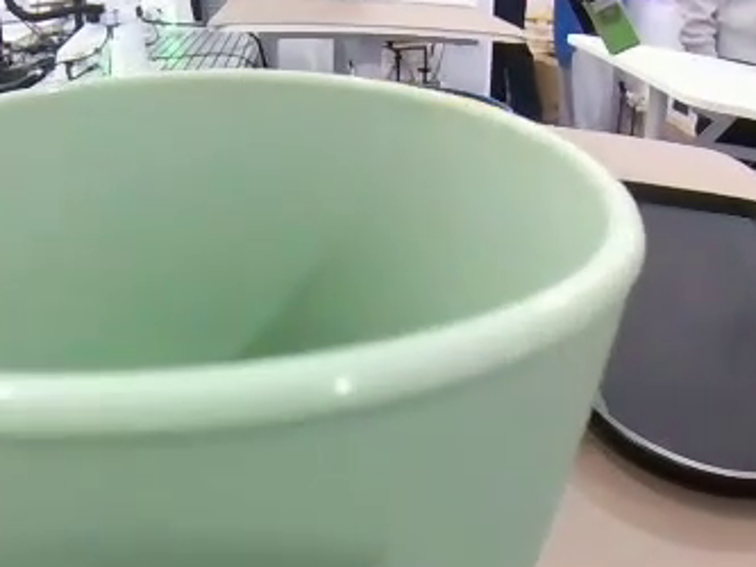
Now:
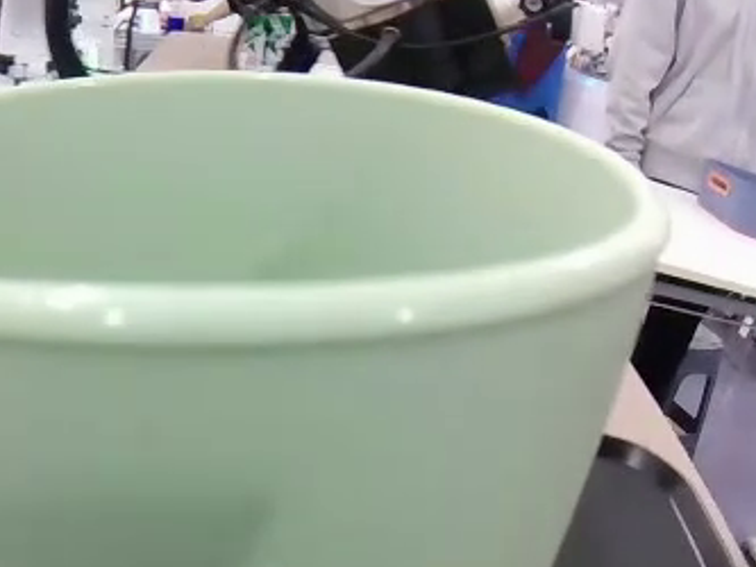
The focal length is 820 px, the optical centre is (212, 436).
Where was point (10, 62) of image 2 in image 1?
[100, 10]
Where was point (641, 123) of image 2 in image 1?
[710, 7]
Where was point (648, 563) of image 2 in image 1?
out of view
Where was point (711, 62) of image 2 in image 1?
out of view
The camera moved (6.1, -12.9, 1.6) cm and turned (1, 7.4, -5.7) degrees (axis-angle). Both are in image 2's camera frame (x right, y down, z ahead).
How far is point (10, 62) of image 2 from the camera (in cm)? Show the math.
In image 1: (100, 10)
Lens distortion: too large to triangulate
Depth ≈ 147.6 cm
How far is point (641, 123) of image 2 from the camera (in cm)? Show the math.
In image 1: (710, 7)
Lens distortion: too large to triangulate
Depth ≈ 150.6 cm
